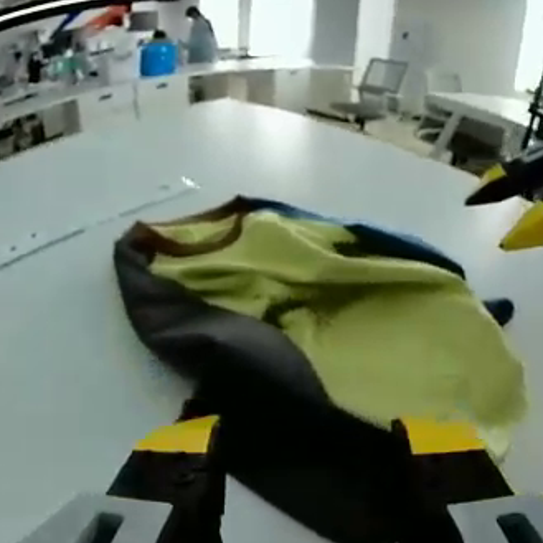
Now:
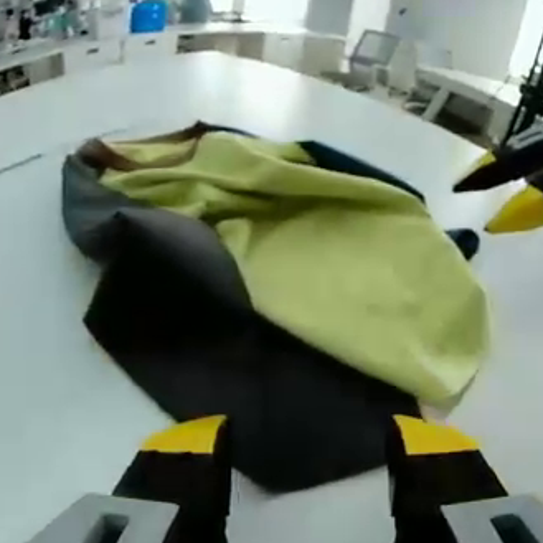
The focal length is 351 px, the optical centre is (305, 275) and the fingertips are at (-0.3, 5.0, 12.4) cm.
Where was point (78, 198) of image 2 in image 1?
[140, 295]
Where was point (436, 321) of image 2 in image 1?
[481, 394]
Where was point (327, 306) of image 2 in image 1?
[390, 391]
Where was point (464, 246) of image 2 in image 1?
[500, 314]
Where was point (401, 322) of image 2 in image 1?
[452, 398]
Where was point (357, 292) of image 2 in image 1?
[412, 373]
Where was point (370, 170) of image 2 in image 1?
[415, 251]
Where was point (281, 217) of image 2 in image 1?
[337, 302]
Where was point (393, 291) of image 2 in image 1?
[443, 369]
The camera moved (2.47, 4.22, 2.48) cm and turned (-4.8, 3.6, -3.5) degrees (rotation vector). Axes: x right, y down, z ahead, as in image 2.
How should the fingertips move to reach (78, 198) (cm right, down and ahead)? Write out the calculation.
Match in image 1: (140, 295)
Lens distortion: too large to triangulate
Depth by eye ≈ 21.7 cm
Right of the camera ≈ -16.9 cm
Down from the camera ≈ -5.7 cm
From the fingertips = (right, down, depth) − fingertips = (-16.9, -5.7, 21.7) − (-0.3, 5.0, 12.4) = (-16.6, -10.7, 9.3) cm
Is that point where the fingertips would close? no
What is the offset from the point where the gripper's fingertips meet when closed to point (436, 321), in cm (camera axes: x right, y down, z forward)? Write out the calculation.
Match in image 1: (481, 394)
Lens distortion: too large to triangulate
Depth by eye ≈ 20.1 cm
Right of the camera ≈ 7.9 cm
Down from the camera ≈ 2.8 cm
From the fingertips = (right, down, depth) − fingertips = (7.9, 2.8, 20.1) − (-0.3, 5.0, 12.4) = (8.2, -2.2, 7.7) cm
Is that point where the fingertips would close? no
